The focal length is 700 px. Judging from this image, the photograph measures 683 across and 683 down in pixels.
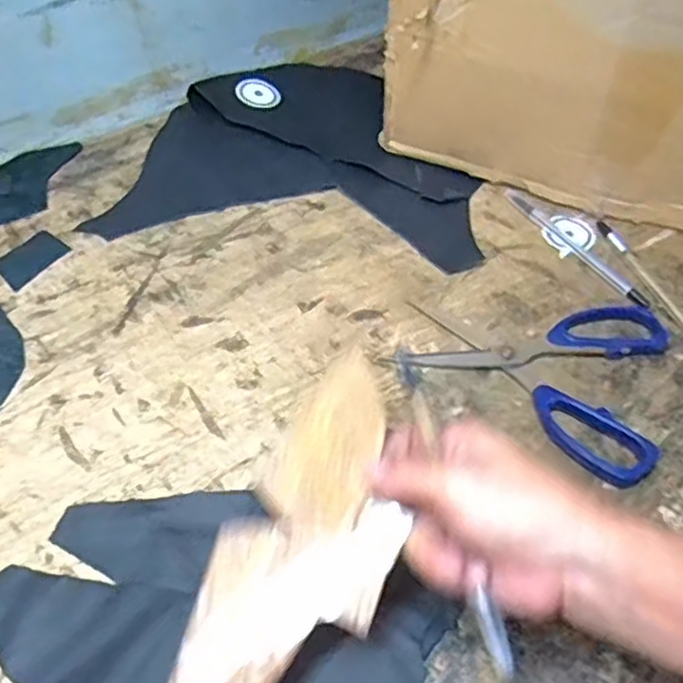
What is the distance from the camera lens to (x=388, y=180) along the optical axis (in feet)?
1.869

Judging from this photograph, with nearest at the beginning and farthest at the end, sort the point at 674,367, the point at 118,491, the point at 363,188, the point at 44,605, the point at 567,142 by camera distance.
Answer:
the point at 44,605
the point at 118,491
the point at 674,367
the point at 567,142
the point at 363,188

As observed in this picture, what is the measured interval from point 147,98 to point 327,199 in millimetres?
212

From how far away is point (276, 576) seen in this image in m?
0.324

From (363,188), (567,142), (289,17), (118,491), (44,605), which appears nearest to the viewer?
(44,605)

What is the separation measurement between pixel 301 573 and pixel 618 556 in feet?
0.456

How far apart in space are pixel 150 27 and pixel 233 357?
328 millimetres

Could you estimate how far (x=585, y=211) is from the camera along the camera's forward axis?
55.4cm

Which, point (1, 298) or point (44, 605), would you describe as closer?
point (44, 605)

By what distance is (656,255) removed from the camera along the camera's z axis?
0.525 meters

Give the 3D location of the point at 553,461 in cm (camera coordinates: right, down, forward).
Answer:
(12.8, 7.2, 42.0)

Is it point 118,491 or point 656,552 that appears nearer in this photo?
point 656,552

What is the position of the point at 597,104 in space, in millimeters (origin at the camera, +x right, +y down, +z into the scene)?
(175, -163, 476)

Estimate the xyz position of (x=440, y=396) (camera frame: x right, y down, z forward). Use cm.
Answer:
(6.4, 3.5, 44.8)

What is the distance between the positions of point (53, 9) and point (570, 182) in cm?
42.8

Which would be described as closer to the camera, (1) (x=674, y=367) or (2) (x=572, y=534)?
(2) (x=572, y=534)

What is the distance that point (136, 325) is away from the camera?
0.483 meters

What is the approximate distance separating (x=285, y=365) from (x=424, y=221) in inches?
6.64

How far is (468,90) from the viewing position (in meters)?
0.504

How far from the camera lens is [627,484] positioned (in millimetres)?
403

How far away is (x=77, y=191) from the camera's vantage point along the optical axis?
57.4cm

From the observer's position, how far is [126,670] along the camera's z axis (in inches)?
13.02

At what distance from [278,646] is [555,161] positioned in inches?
15.75
